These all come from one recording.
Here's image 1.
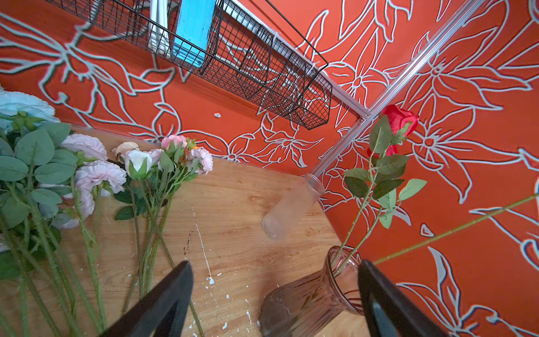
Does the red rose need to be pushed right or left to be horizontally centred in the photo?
left
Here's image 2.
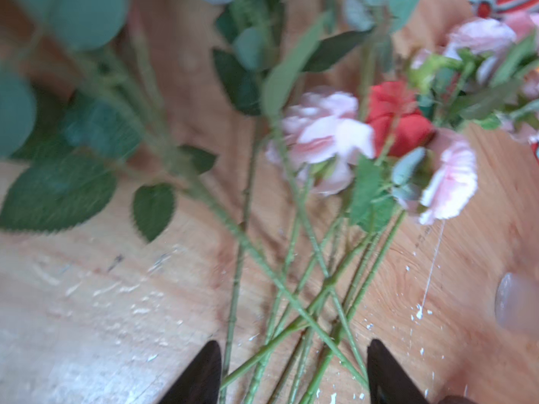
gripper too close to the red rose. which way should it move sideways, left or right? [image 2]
left
